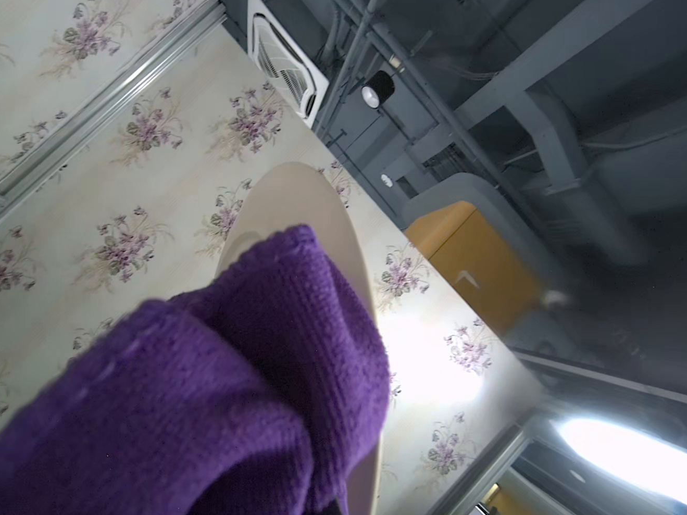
### Give the depth of the surface at (617, 151) relative to the camera.
209.4 cm.

### distance the surface at (401, 455) and the surface at (205, 253)
58.3 cm.

### What distance is the surface at (29, 164) from the camera at?
58.3 cm.

### Which of the surface at (503, 398) and the surface at (205, 253) is the camera farther from?
The surface at (503, 398).

### Find the depth of the surface at (588, 183).
226.4 cm.

